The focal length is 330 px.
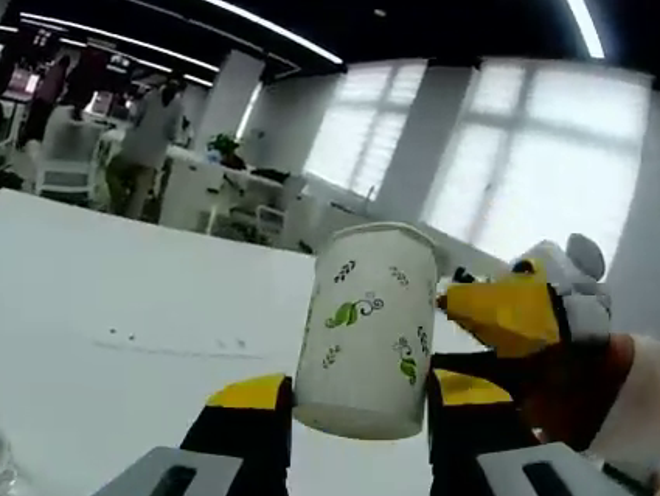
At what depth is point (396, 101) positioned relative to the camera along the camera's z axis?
3503mm

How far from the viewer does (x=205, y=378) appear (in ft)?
1.42

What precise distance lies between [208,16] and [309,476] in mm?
5518

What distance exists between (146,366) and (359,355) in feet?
1.40

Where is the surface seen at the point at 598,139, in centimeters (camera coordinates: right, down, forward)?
(197.5, -78.9, 172.6)

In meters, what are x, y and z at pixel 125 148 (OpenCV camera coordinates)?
(-1.750, -0.800, 2.289)

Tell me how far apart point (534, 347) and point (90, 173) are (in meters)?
2.67

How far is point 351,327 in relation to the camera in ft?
0.36

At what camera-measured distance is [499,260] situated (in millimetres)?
2314

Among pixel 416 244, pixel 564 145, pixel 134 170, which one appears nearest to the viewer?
pixel 416 244

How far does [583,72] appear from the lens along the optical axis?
1806 millimetres

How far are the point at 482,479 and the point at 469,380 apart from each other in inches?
1.80

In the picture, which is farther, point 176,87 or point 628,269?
point 176,87

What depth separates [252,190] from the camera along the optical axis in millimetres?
3470

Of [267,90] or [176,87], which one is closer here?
[176,87]

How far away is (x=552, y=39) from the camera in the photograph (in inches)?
77.82

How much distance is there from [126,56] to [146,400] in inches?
132.28

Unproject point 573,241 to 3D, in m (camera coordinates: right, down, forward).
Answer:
(0.183, -0.002, 0.199)

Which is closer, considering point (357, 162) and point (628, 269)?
point (628, 269)

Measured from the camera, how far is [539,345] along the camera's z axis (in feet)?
0.36

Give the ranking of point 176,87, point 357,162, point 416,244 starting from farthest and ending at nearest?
point 357,162, point 176,87, point 416,244

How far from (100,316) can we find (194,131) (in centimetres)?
566.8

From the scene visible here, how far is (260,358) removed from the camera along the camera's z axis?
1.760 feet
